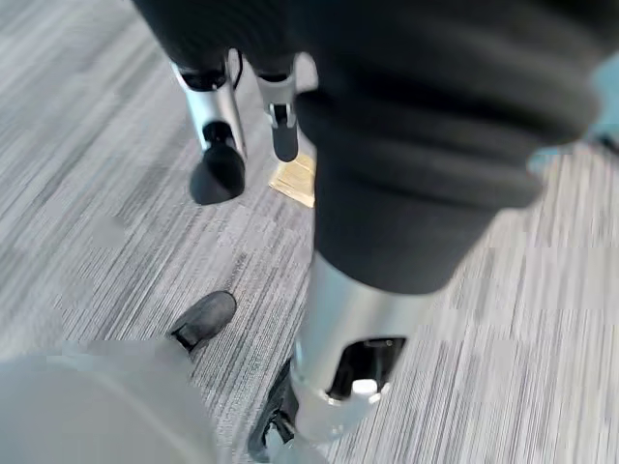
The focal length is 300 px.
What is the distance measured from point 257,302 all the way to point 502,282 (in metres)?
0.63

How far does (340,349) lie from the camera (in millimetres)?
95

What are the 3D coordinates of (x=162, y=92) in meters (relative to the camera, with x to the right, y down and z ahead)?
(-0.371, -0.379, 0.732)

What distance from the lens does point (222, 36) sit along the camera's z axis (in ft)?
0.29

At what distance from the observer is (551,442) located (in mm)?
696

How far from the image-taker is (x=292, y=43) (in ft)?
0.24

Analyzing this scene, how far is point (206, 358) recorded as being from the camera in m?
0.60

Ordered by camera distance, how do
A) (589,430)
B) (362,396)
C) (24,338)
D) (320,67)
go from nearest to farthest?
(320,67)
(362,396)
(24,338)
(589,430)

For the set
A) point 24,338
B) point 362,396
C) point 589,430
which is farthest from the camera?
point 589,430

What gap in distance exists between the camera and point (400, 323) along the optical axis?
8.7cm

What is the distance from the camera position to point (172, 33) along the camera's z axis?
94 millimetres

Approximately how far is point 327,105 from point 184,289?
0.62 meters

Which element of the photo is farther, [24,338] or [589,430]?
[589,430]

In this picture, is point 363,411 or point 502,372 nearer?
point 363,411

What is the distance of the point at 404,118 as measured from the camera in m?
0.06

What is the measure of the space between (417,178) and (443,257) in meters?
0.02

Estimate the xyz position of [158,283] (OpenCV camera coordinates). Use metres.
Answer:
(-0.318, 0.069, 0.610)

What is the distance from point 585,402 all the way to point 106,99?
1353 millimetres

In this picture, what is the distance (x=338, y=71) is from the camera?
63 mm

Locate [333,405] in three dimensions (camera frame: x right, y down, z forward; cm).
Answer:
(0.6, 5.7, 11.0)

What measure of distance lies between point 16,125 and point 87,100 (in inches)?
5.95

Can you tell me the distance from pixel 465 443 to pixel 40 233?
0.99 m

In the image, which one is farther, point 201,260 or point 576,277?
point 576,277
